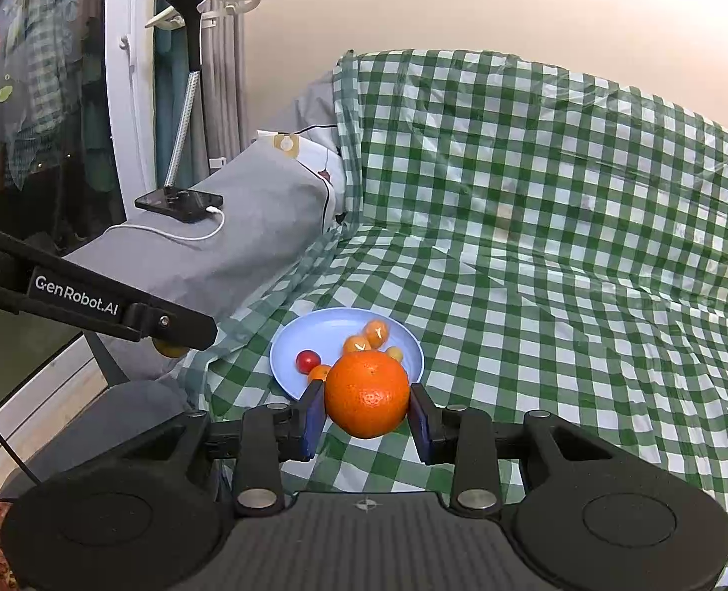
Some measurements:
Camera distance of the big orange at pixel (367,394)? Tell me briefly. It's about 13 cm away.
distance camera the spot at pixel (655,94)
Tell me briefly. The depth is 60 cm.
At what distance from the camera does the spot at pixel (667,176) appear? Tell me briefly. The depth is 59 cm.
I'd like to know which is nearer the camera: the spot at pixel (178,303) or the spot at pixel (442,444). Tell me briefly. The spot at pixel (442,444) is closer.
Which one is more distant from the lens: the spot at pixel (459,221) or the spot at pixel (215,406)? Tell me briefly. The more distant is the spot at pixel (459,221).
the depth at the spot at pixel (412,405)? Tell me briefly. 12 cm, roughly.
